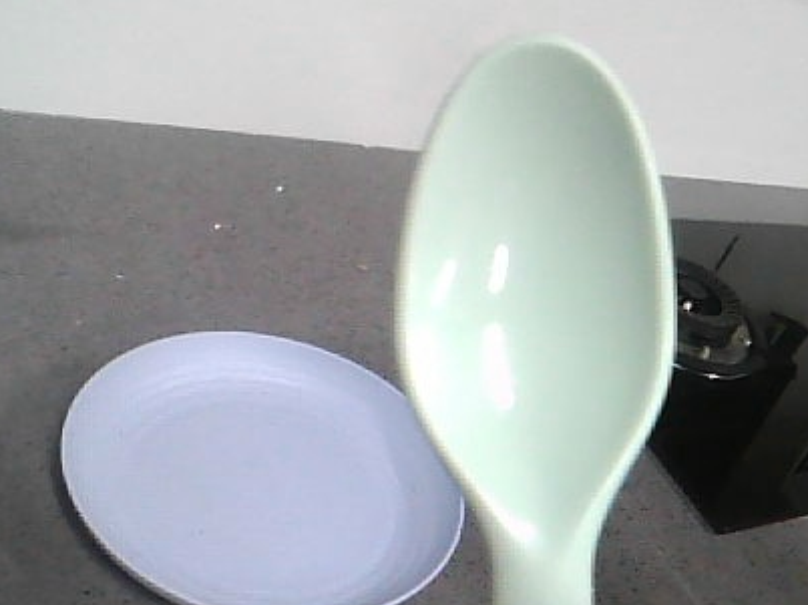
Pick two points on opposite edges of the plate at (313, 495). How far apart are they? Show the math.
Physical size ≈ 21.7 cm
Edges: (65, 425), (458, 537)
Size in the image = √((458 - 65)² + (537 - 425)²) = 409 px
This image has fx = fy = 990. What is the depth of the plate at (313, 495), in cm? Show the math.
Depth = focal length × physical size / size in the image = 990 × 21.7 / 409 = 52.5 cm
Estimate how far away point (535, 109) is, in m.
0.148
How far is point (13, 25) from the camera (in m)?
0.716
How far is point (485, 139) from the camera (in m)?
0.149
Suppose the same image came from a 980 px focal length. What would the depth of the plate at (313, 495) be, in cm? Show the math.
Depth = focal length × physical size / size in the image = 980 × 21.7 / 409 = 52.0 cm
